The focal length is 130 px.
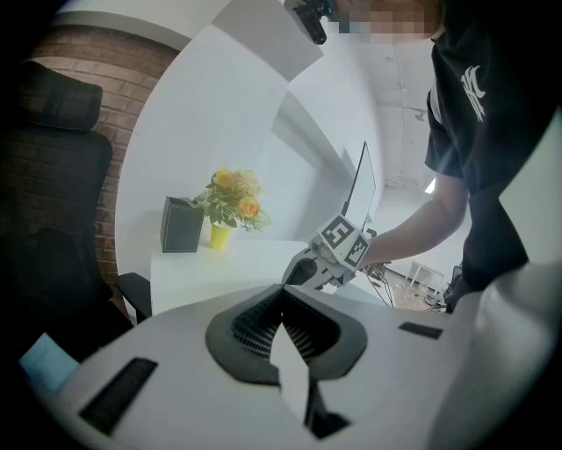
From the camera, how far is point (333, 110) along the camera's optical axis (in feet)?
1.99

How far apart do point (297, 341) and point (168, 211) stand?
1.013ft

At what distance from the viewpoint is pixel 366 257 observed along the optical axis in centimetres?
26.6

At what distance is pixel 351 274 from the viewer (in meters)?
0.23

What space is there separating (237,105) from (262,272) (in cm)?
48.7

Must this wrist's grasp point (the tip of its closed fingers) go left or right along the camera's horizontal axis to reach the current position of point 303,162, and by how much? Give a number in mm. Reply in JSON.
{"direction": "right", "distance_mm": 129}

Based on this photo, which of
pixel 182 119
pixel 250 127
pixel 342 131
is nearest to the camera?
pixel 182 119

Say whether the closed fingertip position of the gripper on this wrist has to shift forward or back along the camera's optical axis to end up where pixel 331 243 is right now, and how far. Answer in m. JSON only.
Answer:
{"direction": "forward", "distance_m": 0.123}

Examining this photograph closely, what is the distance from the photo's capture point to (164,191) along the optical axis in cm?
26.3

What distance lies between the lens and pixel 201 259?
28.4 centimetres

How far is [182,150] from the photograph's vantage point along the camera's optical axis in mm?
257

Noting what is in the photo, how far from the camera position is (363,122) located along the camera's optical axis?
0.96 meters

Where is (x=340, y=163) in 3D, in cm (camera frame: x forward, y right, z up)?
(88.9, 44.2, 44.5)

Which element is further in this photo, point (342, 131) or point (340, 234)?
point (342, 131)

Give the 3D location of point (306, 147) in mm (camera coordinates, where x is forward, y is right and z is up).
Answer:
(720, 150, 457)

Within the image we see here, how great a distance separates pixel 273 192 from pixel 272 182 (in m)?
0.06

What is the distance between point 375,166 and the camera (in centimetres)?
169.8

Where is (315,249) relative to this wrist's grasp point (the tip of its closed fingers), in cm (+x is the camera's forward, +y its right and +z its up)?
(15.9, 6.5, 0.0)

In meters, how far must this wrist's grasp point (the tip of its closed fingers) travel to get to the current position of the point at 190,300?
0.17

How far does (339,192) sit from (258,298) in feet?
4.42

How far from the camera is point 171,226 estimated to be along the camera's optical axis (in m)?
0.24

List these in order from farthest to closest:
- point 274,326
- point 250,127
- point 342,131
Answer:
1. point 342,131
2. point 250,127
3. point 274,326

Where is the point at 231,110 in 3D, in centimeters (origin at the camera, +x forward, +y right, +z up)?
(29.4, -14.0, 32.1)

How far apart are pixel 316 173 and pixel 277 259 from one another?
68.9 centimetres

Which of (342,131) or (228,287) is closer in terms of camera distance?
(228,287)

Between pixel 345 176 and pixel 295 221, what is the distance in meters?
0.66
